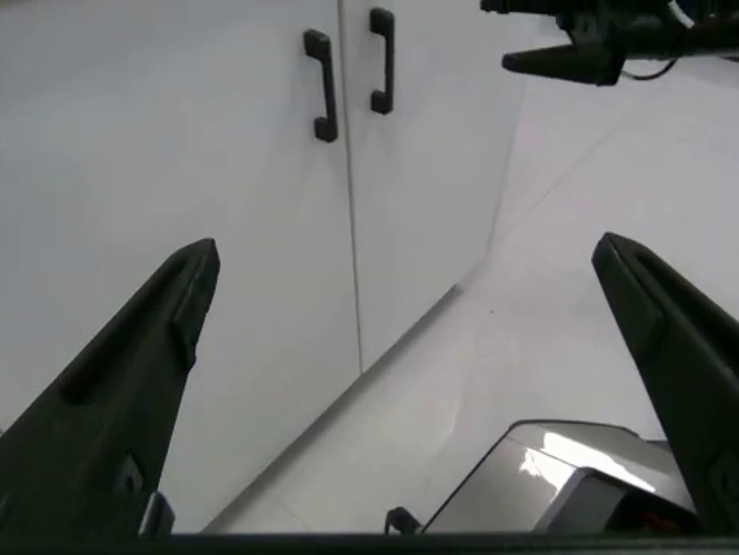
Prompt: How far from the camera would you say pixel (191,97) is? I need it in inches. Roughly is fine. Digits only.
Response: 15

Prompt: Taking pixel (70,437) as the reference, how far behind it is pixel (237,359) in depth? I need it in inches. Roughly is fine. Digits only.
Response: 19

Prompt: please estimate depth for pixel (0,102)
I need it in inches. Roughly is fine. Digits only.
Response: 12

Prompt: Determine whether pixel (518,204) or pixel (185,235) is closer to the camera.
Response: pixel (185,235)

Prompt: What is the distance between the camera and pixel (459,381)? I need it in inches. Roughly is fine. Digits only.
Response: 37

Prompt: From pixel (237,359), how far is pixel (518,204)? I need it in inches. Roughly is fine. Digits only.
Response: 36

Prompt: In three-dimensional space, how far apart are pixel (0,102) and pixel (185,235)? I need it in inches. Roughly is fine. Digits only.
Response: 7

